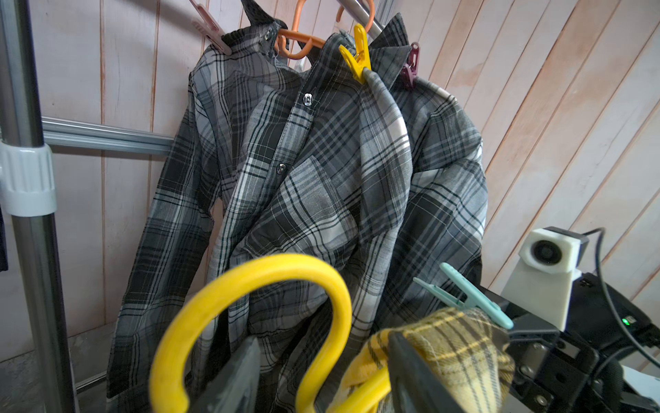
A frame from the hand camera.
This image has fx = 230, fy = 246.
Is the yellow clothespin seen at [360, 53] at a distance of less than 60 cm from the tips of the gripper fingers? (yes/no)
Yes
